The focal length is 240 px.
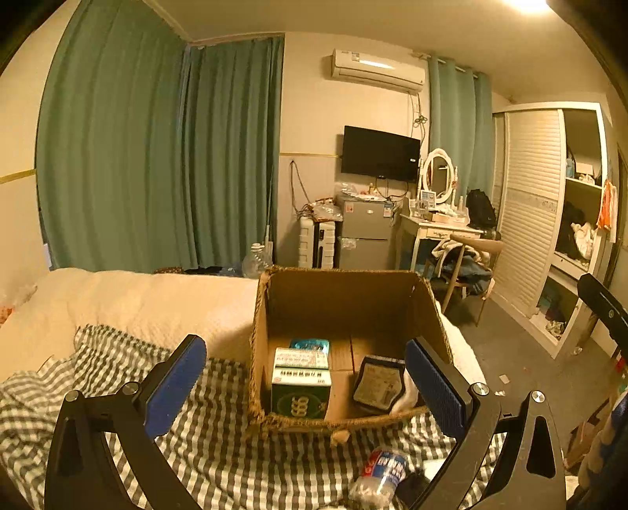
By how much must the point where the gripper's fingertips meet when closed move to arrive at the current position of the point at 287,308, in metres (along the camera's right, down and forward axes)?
(-0.029, 0.034, 0.279)

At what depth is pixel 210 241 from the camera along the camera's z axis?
224.3 cm

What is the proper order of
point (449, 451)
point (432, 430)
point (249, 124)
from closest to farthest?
1. point (449, 451)
2. point (432, 430)
3. point (249, 124)

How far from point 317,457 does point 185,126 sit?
2.399m

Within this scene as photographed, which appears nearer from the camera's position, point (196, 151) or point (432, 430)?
point (432, 430)

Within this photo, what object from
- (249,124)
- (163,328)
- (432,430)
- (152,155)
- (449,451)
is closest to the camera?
(449,451)

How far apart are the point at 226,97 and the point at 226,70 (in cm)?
31.3

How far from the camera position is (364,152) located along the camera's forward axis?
6.057ft

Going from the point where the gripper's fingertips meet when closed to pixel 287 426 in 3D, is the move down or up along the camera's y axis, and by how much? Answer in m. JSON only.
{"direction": "down", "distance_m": 0.126}

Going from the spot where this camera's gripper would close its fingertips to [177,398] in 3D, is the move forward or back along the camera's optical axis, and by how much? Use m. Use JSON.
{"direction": "back", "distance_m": 0.053}

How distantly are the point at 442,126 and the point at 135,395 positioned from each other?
255.8cm

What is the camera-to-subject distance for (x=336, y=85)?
166.0 cm

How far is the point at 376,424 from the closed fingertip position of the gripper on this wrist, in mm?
190

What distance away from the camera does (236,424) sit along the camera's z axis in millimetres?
304

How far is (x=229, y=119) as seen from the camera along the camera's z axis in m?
1.791

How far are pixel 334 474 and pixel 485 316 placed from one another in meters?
2.108

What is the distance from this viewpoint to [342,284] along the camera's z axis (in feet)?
1.242

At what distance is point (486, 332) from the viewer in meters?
1.466

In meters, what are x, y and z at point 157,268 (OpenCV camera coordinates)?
(-1.174, 0.000, 1.679)

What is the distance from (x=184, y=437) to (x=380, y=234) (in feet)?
5.929

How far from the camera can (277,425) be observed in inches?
8.25

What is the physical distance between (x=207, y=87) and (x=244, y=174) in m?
0.981

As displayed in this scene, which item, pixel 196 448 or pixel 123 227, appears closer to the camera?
pixel 196 448

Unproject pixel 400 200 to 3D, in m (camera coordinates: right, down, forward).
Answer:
(0.874, -0.624, 2.026)

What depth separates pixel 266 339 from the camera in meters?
0.390

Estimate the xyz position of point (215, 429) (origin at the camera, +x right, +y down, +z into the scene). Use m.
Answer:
(-0.138, 0.248, 0.294)
